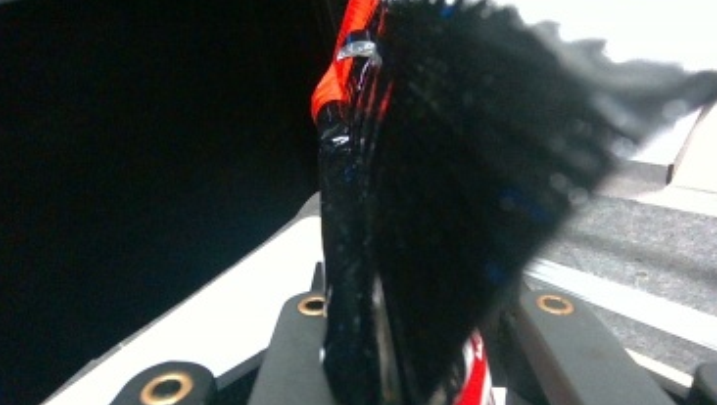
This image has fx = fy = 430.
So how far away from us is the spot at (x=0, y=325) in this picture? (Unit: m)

0.997 m

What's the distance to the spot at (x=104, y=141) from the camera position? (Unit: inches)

41.2 in

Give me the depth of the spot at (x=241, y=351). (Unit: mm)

425 mm

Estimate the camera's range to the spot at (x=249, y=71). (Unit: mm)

1265 mm

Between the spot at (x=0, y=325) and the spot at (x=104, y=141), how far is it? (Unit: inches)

19.1 in

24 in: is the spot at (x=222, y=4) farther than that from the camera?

yes

